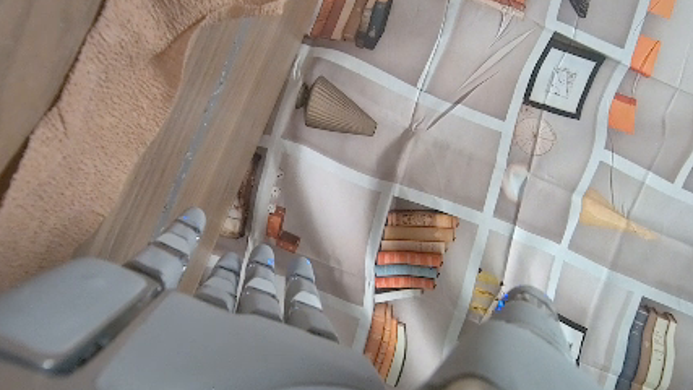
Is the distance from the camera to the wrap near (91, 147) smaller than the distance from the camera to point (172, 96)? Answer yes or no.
Yes

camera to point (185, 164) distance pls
Its depth is about 28.1 centimetres.

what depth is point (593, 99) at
About 66.2 centimetres from the camera.

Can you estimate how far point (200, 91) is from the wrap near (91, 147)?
They're about 11.7 centimetres apart.

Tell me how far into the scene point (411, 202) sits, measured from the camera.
Looks like 58.5 centimetres.

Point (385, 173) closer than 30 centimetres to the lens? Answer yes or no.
No

